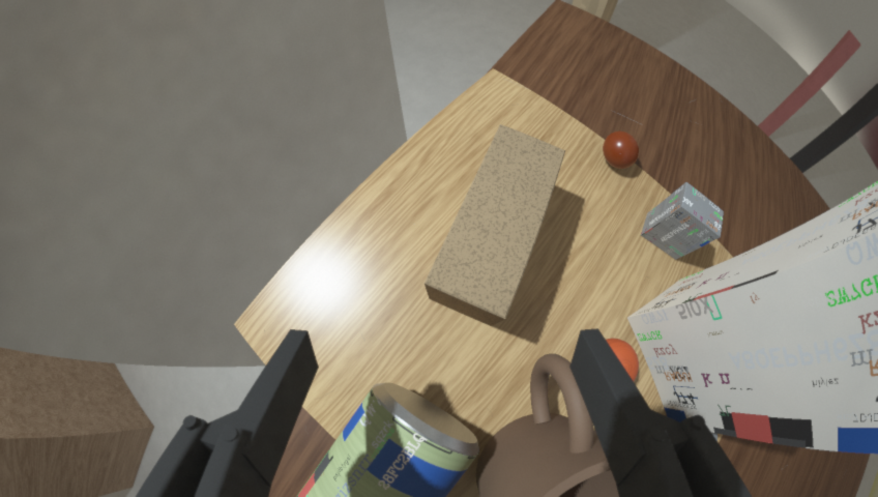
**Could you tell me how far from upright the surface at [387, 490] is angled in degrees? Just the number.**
86

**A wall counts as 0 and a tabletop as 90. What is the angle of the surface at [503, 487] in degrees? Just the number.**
0

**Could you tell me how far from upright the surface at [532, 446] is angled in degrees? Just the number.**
0

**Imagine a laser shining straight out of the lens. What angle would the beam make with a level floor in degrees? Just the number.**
72

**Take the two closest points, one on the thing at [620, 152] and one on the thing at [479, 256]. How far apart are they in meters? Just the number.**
0.06

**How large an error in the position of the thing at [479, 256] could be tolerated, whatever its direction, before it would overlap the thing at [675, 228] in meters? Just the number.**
0.09

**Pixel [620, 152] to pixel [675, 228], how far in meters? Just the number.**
0.07

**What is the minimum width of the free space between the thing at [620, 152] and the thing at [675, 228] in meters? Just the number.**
0.04

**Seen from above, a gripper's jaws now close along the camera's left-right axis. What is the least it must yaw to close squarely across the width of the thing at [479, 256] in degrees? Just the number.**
28

